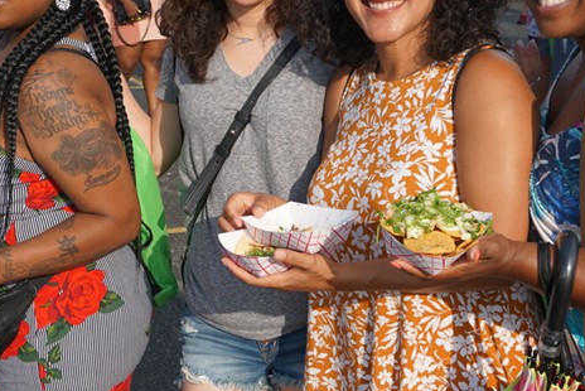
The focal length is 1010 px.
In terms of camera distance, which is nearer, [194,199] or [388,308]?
[388,308]

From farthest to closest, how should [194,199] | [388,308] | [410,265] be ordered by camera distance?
1. [194,199]
2. [388,308]
3. [410,265]

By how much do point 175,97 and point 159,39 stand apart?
617cm

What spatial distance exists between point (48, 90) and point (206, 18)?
2.03 ft

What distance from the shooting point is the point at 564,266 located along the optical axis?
1.77m

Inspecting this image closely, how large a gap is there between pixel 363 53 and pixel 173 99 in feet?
2.07

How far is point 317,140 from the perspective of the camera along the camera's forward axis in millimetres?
2577

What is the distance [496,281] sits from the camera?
2.02m

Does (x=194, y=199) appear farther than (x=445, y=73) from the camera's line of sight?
Yes

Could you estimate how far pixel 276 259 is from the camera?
209 cm

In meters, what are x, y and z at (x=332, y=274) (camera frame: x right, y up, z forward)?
(0.08, -0.17, 2.15)

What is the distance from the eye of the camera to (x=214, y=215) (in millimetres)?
2619

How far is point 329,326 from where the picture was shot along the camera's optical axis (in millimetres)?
2363

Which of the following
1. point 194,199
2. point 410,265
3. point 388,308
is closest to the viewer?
point 410,265

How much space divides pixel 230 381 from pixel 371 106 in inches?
31.8

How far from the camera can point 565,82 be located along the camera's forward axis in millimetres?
2130

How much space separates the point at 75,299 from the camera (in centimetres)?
239

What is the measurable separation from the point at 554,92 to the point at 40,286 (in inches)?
48.8

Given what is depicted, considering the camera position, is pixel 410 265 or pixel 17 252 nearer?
pixel 410 265

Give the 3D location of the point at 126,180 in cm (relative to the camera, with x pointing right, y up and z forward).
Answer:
(-39, 3, 237)

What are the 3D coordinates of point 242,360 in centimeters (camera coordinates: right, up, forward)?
(-13, -42, 258)

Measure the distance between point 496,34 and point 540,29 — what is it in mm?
180

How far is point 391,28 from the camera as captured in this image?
2.27 m
